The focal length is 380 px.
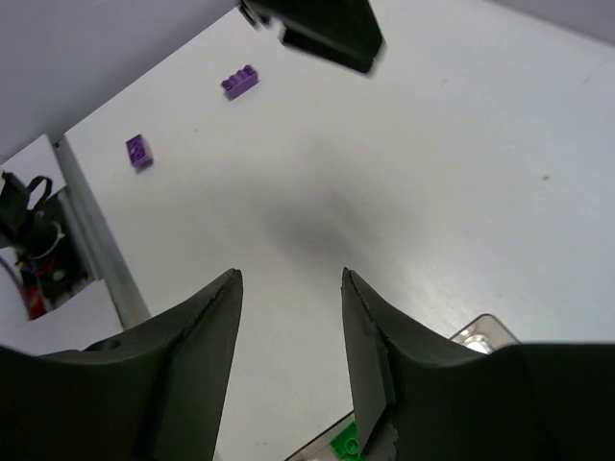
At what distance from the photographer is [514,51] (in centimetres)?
53.2

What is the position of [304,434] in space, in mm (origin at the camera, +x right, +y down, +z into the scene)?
(-4, 202, 381)

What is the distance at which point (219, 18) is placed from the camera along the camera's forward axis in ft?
2.72

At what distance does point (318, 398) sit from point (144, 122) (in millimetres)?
585

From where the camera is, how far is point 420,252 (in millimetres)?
436

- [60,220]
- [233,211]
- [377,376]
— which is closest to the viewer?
[377,376]

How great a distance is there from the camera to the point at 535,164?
0.45 metres

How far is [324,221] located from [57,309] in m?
0.41

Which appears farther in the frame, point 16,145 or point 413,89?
point 16,145

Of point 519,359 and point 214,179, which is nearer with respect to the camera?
point 519,359

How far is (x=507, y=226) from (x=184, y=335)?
0.42 meters

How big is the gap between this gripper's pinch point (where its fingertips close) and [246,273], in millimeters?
348

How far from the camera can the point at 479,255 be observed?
41.5 centimetres

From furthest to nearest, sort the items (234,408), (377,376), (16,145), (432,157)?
(16,145)
(432,157)
(234,408)
(377,376)

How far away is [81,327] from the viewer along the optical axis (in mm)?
516

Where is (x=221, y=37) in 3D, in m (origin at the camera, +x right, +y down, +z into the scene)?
(-0.176, -0.405, 0.762)

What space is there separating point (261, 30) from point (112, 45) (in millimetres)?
303

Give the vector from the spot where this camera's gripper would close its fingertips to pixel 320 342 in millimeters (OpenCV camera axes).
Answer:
(20, 102, 270)

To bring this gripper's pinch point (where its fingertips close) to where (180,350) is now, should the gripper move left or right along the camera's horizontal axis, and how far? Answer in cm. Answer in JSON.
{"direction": "left", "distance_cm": 2.0}

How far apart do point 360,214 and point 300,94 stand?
25.7cm

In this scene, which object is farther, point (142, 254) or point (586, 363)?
point (142, 254)

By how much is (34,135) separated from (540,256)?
92.1 cm

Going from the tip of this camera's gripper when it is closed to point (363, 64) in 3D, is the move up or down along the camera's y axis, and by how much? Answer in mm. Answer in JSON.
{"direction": "up", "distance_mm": 147}

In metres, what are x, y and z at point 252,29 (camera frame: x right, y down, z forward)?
(-0.111, -0.413, 0.744)

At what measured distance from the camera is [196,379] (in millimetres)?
89

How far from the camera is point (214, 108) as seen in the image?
661mm

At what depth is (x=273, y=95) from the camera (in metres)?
0.63
